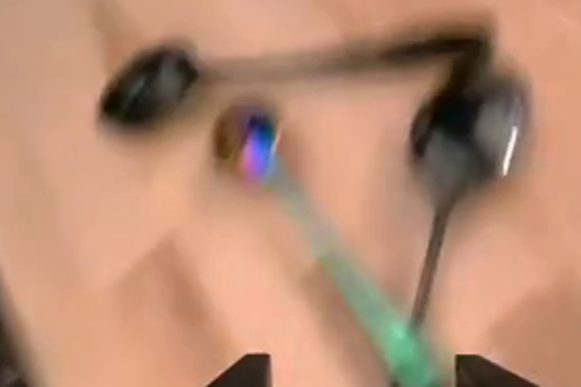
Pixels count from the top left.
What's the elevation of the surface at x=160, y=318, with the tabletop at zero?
about 0.0 inches
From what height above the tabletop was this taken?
about 10.1 inches
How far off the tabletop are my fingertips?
about 5.9 inches
